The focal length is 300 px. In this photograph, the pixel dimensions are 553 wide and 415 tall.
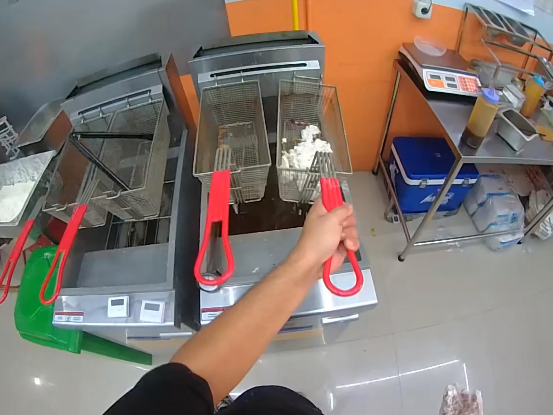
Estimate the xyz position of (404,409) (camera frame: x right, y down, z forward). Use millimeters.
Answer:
(648, 979, 1109)

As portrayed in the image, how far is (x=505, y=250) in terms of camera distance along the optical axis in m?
1.434

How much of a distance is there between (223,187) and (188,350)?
239 mm

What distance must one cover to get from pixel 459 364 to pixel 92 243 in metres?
1.786

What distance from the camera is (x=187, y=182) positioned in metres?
0.823

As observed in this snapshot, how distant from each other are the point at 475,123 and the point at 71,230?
45.57 inches

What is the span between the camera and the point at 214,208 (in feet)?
1.360

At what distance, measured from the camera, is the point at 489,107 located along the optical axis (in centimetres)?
75.7

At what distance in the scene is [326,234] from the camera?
36.7cm

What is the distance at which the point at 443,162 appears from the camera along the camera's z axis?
1.491m

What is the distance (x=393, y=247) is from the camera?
1612 mm

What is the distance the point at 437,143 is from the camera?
4.972ft

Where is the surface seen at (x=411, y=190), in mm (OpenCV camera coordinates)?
(761, -105, 1551)

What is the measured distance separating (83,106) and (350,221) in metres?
0.886

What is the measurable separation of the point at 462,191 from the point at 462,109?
52.3 cm

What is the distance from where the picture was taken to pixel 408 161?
1500 mm

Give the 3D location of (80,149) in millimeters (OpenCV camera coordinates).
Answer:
(-503, -160, 632)

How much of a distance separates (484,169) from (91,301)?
2.101 meters
